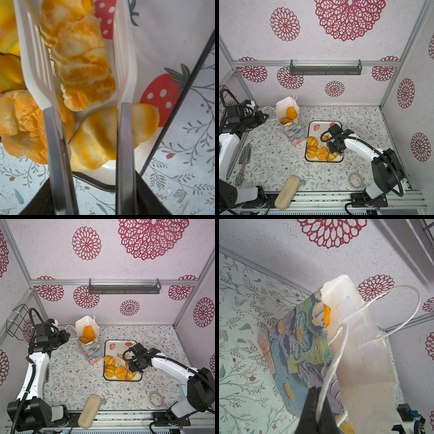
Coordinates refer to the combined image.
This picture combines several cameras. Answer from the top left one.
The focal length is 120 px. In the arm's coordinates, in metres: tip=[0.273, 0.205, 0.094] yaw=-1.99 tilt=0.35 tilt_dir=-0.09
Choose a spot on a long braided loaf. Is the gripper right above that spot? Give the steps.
Long braided loaf: pixel (81, 70)
Going straight down, the gripper lands at: (98, 148)
Error right in the image ~ -0.015 m
Error up in the image ~ 0.076 m
Image right, in the arm's axes = (cos(yaw), sin(yaw)) = (cos(-1.99), sin(-1.99)) = (-0.407, -0.913)
Image up, in the arm's axes = (-sin(yaw), cos(yaw)) = (0.913, -0.407)
Move = error right * image right + error up * image up = -0.015 * (-0.407, -0.913) + 0.076 * (0.913, -0.407) = (0.075, -0.017) m
Target = tip + move = (0.273, 0.205) + (0.075, -0.017) = (0.348, 0.188) m
Length of the move = sqrt(0.075**2 + (-0.017)**2) = 0.077 m
Lined up (within 0.02 m)? 0.077 >= 0.02, so no
